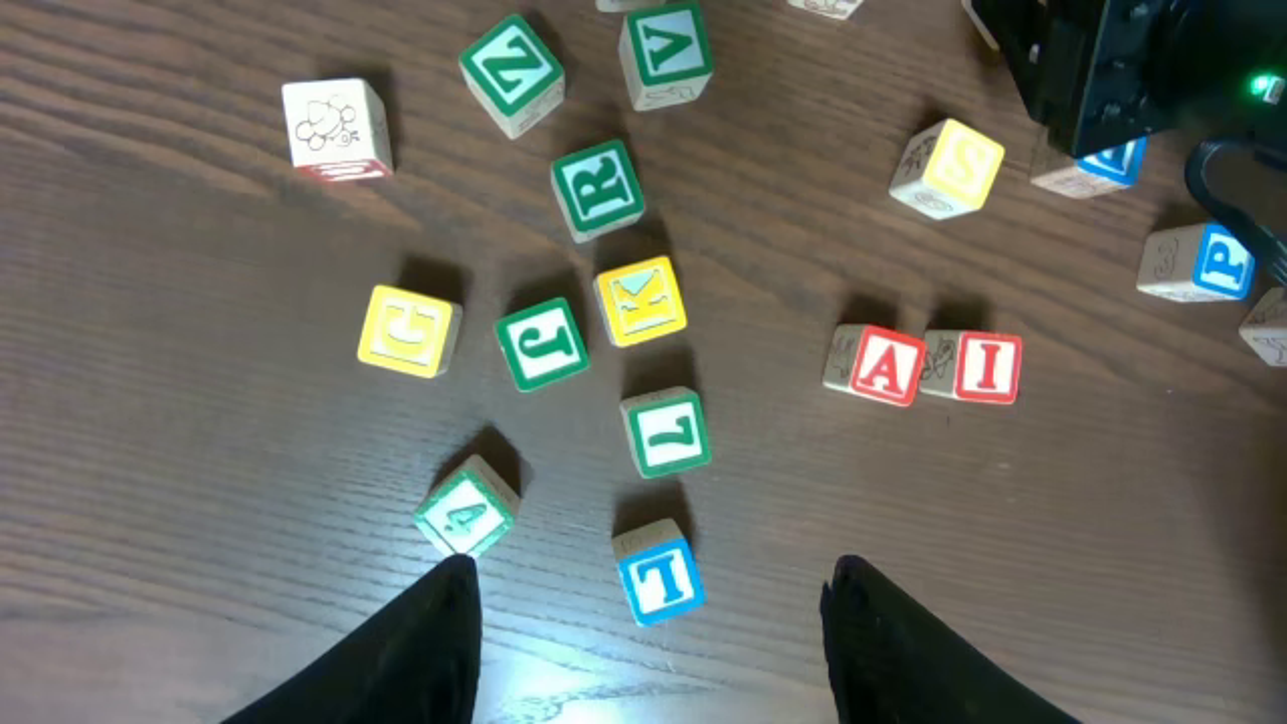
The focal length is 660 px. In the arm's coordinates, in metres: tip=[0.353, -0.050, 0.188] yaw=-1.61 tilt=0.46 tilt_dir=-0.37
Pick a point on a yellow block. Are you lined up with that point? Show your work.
Yellow block: pixel (636, 290)
Where the gripper would land: (576, 428)
Gap right in the picture ≈ 0.022 m
Gap up in the picture ≈ 0.059 m
Picture right, in the arm's axes = (cos(yaw), sin(yaw)) = (cos(-1.61), sin(-1.61)) = (-0.039, -0.999)
Picture up, in the arm's axes = (-sin(yaw), cos(yaw)) = (0.999, -0.039)
Move = gap right · picture right + gap up · picture up = 0.022 · (-0.039, -0.999) + 0.059 · (0.999, -0.039) = (0.058, -0.024) m
Goal = tip + move = (0.353, -0.050) + (0.058, -0.024) = (0.411, -0.074) m
Distance to move = √(0.058² + (-0.024)²) = 0.063 m
Lined up (within 0.02 m)? 0.063 ≥ 0.02, so no
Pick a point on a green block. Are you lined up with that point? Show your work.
Green block: pixel (543, 344)
Where the gripper would land: (576, 428)
Gap right in the picture ≈ -0.013 m
Gap up in the picture ≈ 0.037 m
Picture right, in the arm's axes = (cos(yaw), sin(yaw)) = (cos(-1.61), sin(-1.61)) = (-0.039, -0.999)
Picture up, in the arm's axes = (-sin(yaw), cos(yaw)) = (0.999, -0.039)
Move = gap right · picture right + gap up · picture up = -0.013 · (-0.039, -0.999) + 0.037 · (0.999, -0.039) = (0.037, 0.012) m
Goal = tip + move = (0.353, -0.050) + (0.037, 0.012) = (0.390, -0.038) m
Distance to move = √(0.037² + 0.012²) = 0.039 m
Lined up (within 0.02 m)? 0.039 ≥ 0.02, so no
